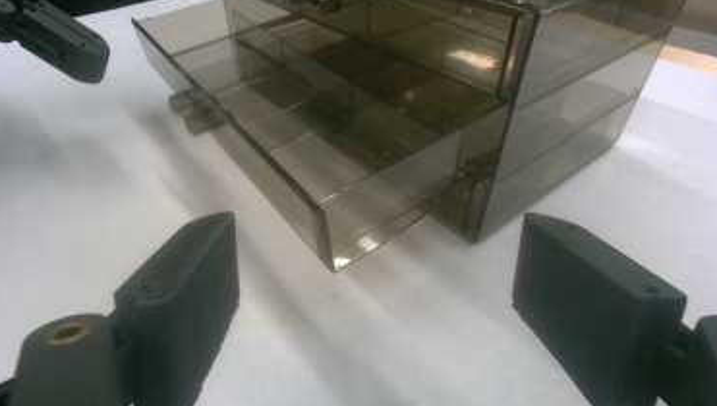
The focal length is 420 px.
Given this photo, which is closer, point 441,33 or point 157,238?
point 441,33

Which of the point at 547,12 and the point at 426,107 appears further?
the point at 426,107

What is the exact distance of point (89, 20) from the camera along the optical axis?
17.21 inches

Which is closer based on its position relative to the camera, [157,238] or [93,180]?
[157,238]

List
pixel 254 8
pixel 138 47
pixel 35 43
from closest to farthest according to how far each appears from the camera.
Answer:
pixel 35 43, pixel 254 8, pixel 138 47

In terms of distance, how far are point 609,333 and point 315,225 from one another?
82 millimetres

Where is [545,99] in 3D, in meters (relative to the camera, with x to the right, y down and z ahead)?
(0.072, -0.040, 0.166)

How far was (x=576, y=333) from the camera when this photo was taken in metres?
0.079

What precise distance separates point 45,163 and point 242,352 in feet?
0.634

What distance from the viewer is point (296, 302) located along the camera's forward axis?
0.175 meters

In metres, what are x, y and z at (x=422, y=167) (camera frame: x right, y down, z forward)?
(0.022, -0.013, 0.150)

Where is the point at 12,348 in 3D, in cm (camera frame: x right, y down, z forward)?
(-13.7, 5.8, 15.8)

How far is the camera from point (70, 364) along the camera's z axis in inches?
2.12

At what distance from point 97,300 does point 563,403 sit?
0.187 m

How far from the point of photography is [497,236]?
20.2 centimetres

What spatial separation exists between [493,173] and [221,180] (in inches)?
5.83

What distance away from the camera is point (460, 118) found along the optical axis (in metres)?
0.174

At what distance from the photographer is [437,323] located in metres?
0.168

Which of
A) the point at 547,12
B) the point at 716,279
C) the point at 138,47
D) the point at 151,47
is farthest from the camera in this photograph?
the point at 138,47

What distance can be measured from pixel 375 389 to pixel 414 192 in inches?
2.81

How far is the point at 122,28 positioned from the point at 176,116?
20.7 centimetres

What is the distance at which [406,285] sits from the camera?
0.598ft

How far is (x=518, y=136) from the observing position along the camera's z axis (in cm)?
16.7
